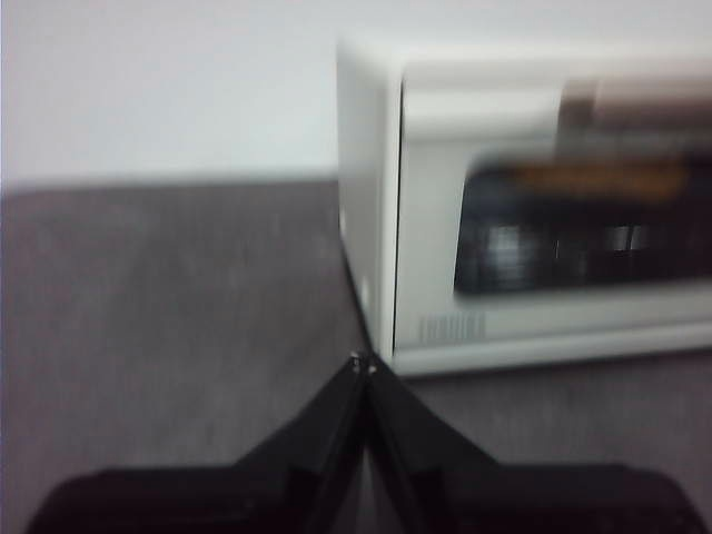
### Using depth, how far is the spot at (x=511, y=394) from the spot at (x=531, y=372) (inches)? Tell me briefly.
They're about 1.1 inches apart.

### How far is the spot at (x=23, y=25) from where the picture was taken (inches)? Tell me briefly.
Close to 22.8 inches.

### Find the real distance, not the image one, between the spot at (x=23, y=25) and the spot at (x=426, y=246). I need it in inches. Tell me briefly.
23.5 inches

